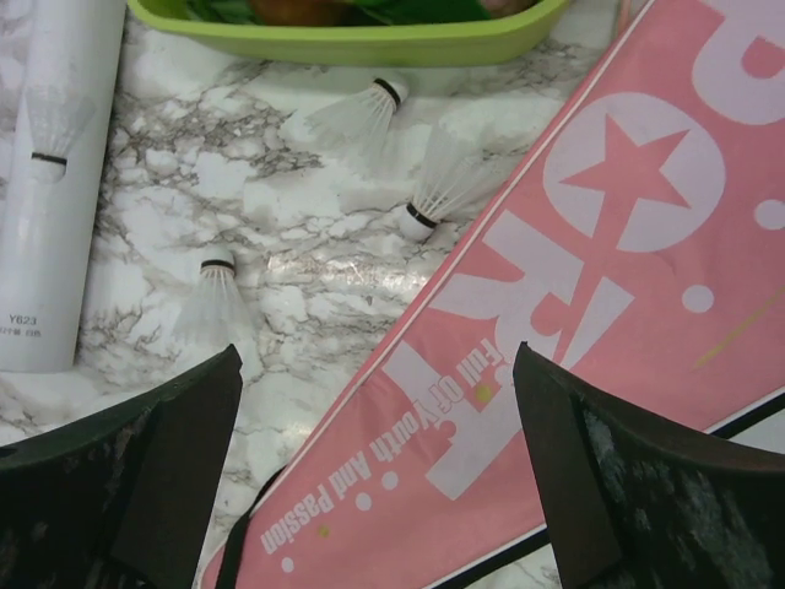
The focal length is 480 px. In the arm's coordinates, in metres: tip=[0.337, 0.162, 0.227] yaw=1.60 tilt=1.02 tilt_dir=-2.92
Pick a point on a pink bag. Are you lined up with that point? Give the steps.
Pink bag: pixel (628, 252)
Going straight down, the gripper lands at: (467, 356)
Gap right in the image ~ 0.102 m
Gap up in the image ~ 0.062 m
Image right, in the arm's axes = (cos(yaw), sin(yaw)) = (cos(1.60), sin(1.60)) = (-0.029, 1.000)
Image up, in the arm's axes = (-sin(yaw), cos(yaw)) = (-1.000, -0.029)
Move = gap right * image right + gap up * image up = 0.102 * (-0.029, 1.000) + 0.062 * (-1.000, -0.029) = (-0.065, 0.100) m
New position = tip + move = (0.337, 0.162) + (-0.065, 0.100) = (0.272, 0.262) m
Distance to move = sqrt((-0.065)**2 + 0.100**2) = 0.119 m
Lined up (within 0.02 m)? 0.119 >= 0.02, so no
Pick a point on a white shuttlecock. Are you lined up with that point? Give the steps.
White shuttlecock: pixel (58, 113)
Going straight down, the gripper lands at: (467, 356)
Gap right in the image ~ -0.339 m
Gap up in the image ~ 0.208 m
Image right, in the arm's axes = (cos(yaw), sin(yaw)) = (cos(1.60), sin(1.60)) = (-0.029, 1.000)
Image up, in the arm's axes = (-sin(yaw), cos(yaw)) = (-1.000, -0.029)
Move = gap right * image right + gap up * image up = -0.339 * (-0.029, 1.000) + 0.208 * (-1.000, -0.029) = (-0.198, -0.345) m
New position = tip + move = (0.337, 0.162) + (-0.198, -0.345) = (0.139, -0.183) m
Distance to move = sqrt((-0.198)**2 + (-0.345)**2) = 0.398 m
Lined up (within 0.02 m)? 0.398 >= 0.02, so no
